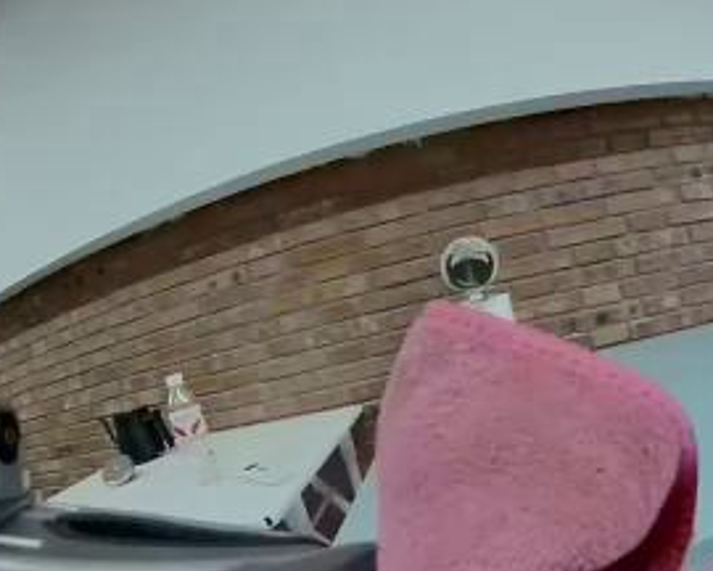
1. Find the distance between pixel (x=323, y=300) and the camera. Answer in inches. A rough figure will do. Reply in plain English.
In this image, the depth of pixel (x=323, y=300) is roughly 45 in.
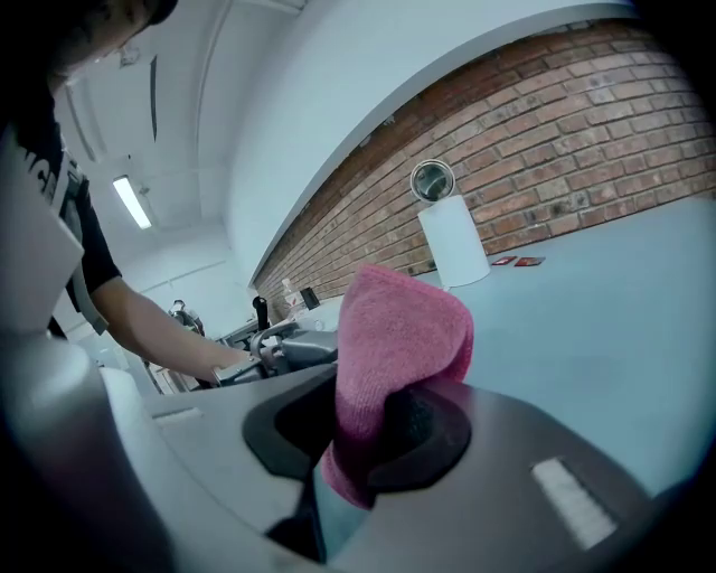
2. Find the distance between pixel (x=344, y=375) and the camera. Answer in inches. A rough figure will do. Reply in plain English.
In this image, the depth of pixel (x=344, y=375) is roughly 3 in.
